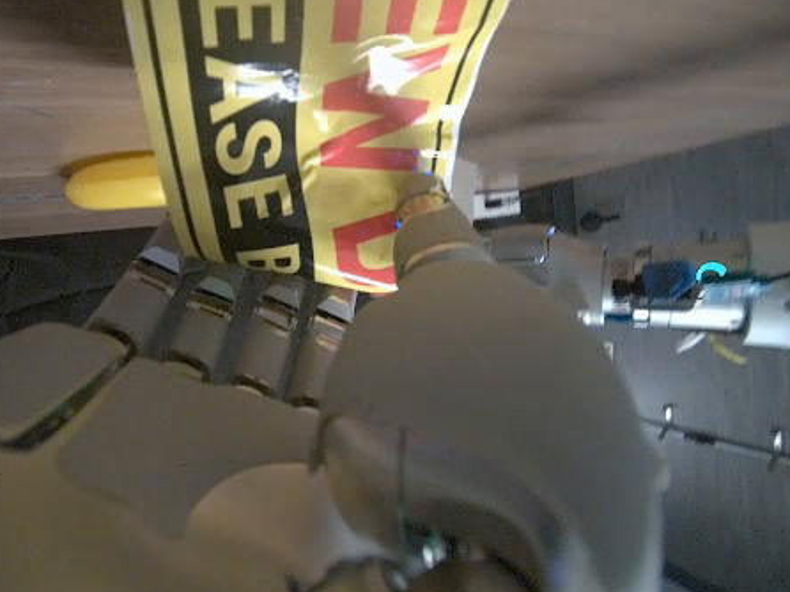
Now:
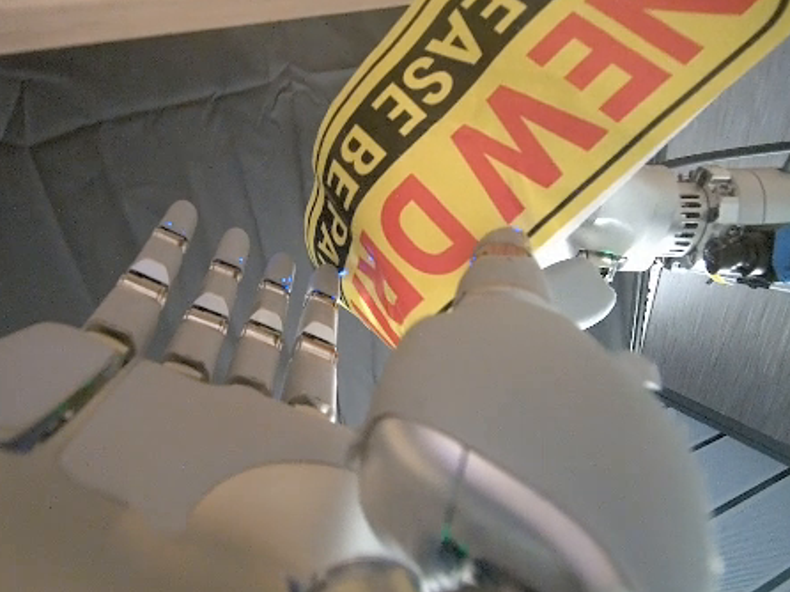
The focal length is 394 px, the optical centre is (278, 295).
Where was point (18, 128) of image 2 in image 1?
out of view
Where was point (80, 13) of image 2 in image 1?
[71, 218]
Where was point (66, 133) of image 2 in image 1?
[43, 303]
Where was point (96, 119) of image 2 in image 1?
[73, 291]
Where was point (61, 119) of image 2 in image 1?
[41, 291]
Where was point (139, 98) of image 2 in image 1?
[115, 275]
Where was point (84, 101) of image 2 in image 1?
[64, 277]
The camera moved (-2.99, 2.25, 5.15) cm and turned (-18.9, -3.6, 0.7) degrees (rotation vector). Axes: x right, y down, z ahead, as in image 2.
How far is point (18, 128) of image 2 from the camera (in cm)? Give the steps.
Match in image 1: out of view, so can't triangulate
Estimated depth ≈ 53.3 cm
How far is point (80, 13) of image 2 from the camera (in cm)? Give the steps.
Match in image 1: (71, 218)
Lens distortion: small, but non-square pixels can throw off triangulation
Estimated depth ≈ 40.1 cm
